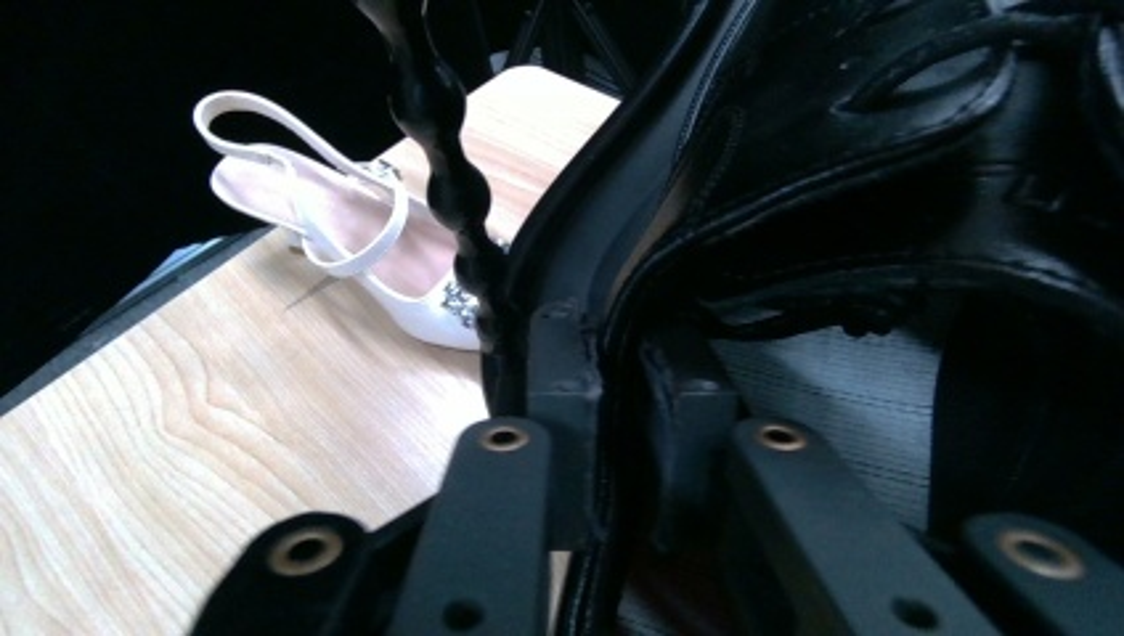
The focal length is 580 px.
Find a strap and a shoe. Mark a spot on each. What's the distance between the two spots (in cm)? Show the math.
Strap: pixel (340, 263), depth ≈ 29.7 cm
Shoe: pixel (372, 245), depth ≈ 29.5 cm
Difference in the image plane ≈ 2.0 cm
Depth difference = 29.7 - 29.5 = 0.2 cm
Total distance = √(difference in the image plane² + depth difference²) = √(2.0² + 0.2²) = 2.0 cm
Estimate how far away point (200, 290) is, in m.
0.378
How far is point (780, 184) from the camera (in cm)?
8.3
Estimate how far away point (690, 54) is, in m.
0.126
